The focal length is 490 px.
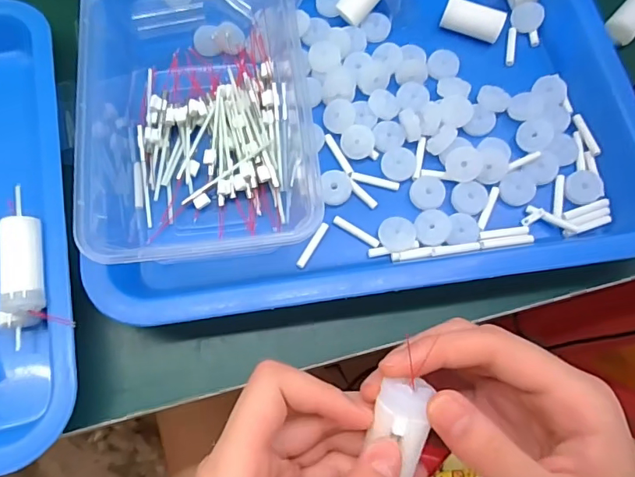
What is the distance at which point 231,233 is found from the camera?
0.948 feet

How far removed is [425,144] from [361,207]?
2.34 inches

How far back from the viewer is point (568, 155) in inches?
12.51

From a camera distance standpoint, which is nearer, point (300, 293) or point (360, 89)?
point (300, 293)

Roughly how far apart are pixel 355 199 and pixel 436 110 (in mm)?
77

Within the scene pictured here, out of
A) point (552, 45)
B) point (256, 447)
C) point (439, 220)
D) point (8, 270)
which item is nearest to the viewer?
point (256, 447)

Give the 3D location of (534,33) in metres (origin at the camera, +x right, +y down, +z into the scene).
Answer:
(0.151, -0.143, 0.350)

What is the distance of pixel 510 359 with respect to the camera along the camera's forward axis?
185mm

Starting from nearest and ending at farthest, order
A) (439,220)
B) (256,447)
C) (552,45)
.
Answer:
(256,447)
(439,220)
(552,45)

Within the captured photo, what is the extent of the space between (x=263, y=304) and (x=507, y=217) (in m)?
0.161

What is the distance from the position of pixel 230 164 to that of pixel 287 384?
0.156m

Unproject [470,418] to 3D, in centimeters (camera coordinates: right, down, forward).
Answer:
(5.4, 6.3, 17.7)

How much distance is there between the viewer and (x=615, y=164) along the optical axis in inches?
12.14

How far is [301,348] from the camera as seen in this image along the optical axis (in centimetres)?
27.7

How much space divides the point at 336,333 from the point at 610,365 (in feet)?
2.975

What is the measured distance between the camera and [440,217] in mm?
292

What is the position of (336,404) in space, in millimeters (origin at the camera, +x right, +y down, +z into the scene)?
(7, 61, 184)

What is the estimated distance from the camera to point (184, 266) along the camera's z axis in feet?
0.925

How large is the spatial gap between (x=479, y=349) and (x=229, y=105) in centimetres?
20.3

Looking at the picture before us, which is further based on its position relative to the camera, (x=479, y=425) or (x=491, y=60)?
(x=491, y=60)

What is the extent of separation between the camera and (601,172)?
31.6cm

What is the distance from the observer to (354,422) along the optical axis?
186 millimetres

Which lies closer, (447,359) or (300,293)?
(447,359)
